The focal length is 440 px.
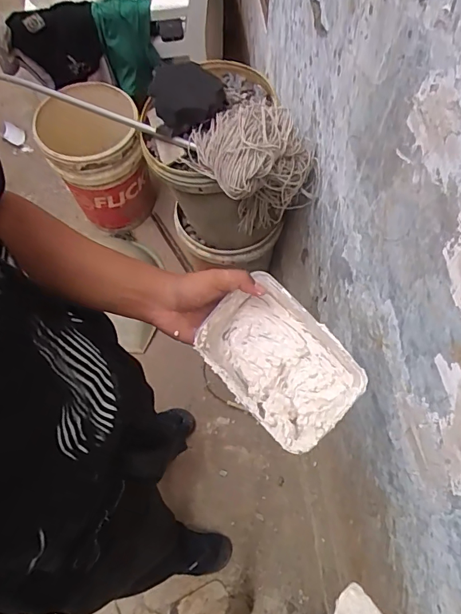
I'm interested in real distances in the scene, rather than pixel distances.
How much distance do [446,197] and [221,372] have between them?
0.962 feet

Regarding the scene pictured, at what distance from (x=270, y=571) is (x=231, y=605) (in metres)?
0.137

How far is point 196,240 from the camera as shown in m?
1.325

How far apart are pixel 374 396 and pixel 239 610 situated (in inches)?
34.16

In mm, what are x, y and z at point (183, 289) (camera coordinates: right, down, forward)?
(-50, -19, 472)

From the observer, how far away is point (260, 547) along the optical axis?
1307mm

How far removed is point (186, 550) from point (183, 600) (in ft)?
0.503

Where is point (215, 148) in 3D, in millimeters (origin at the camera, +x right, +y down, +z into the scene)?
(-29, -311, 869)

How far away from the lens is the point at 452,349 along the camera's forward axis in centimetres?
47.9

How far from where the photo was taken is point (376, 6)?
0.571 metres

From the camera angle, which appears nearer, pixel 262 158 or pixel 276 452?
pixel 262 158

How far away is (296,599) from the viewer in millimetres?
1238

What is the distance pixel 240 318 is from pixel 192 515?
1036mm

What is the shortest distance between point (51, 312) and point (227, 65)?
0.837 meters

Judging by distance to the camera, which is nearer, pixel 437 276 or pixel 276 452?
pixel 437 276

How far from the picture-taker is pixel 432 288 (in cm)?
50.3

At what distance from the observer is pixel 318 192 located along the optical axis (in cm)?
94.0

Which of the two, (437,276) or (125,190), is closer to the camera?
(437,276)

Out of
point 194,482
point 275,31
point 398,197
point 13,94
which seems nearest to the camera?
point 398,197

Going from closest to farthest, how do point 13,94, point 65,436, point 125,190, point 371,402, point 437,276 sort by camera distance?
1. point 65,436
2. point 437,276
3. point 371,402
4. point 125,190
5. point 13,94

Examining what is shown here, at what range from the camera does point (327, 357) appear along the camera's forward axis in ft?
1.612

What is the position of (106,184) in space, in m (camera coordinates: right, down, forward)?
(-0.409, -0.405, 1.467)

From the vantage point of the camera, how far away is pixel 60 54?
1509 mm
